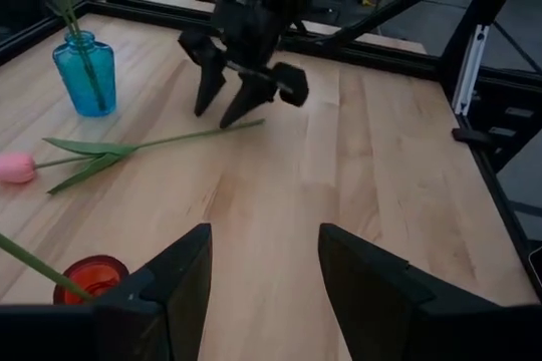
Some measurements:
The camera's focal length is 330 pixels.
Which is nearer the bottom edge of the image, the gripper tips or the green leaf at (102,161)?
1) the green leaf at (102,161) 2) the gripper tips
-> 2
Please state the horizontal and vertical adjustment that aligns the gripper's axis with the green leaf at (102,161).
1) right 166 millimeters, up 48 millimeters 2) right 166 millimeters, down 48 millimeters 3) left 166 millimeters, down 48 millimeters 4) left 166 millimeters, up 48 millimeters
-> 3
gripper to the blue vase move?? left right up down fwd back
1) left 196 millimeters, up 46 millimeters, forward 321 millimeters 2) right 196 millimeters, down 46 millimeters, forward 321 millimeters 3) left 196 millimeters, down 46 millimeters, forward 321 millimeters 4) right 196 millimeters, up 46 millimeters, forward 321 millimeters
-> 1
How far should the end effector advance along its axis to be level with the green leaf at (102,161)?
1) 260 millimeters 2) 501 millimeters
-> 1
